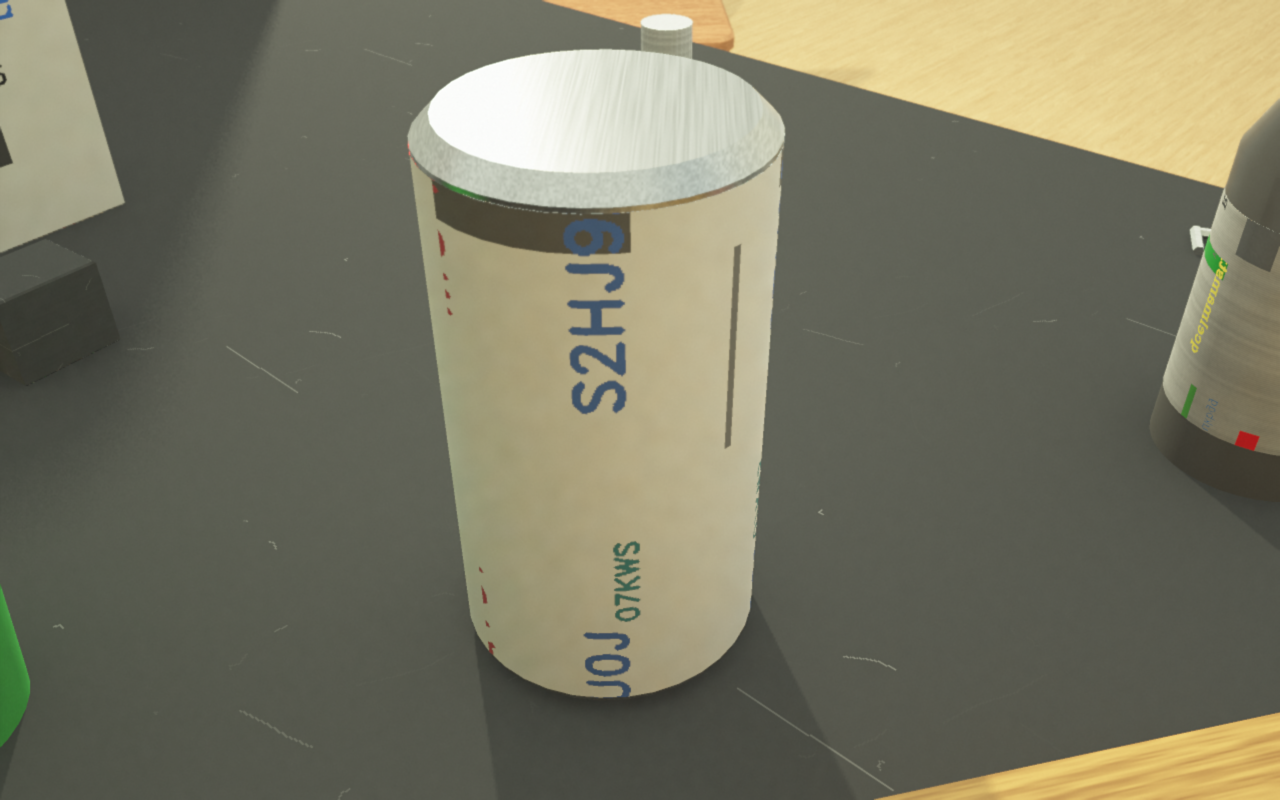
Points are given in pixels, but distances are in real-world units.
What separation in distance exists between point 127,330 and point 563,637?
0.716 ft

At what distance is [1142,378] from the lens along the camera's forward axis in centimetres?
34.1

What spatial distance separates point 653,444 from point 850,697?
83 millimetres

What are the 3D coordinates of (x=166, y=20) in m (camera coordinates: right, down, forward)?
(-0.270, -0.217, 0.640)

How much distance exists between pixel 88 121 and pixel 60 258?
0.099 meters

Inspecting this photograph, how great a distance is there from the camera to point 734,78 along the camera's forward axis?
20.5 centimetres

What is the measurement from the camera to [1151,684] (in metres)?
0.245

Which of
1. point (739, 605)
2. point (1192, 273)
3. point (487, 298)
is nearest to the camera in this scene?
point (487, 298)

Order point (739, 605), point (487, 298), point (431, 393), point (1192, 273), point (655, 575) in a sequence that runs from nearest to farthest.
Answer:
point (487, 298)
point (655, 575)
point (739, 605)
point (431, 393)
point (1192, 273)

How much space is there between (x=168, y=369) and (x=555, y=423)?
0.662 feet

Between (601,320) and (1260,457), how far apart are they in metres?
0.198

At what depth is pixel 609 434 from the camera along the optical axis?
0.196m

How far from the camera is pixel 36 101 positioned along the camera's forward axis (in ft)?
1.318

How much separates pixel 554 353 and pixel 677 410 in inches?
0.98

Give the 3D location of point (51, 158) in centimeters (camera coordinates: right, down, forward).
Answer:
(-21.7, -8.9, 41.3)

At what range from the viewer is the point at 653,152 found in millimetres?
178

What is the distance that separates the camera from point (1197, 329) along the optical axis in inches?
11.41

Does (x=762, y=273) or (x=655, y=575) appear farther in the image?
(x=655, y=575)

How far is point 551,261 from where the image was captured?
0.177 meters

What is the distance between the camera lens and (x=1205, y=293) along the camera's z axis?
0.937ft

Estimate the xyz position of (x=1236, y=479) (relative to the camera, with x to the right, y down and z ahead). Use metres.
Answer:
(0.156, 0.021, 0.294)

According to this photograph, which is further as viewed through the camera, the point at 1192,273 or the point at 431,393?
the point at 1192,273
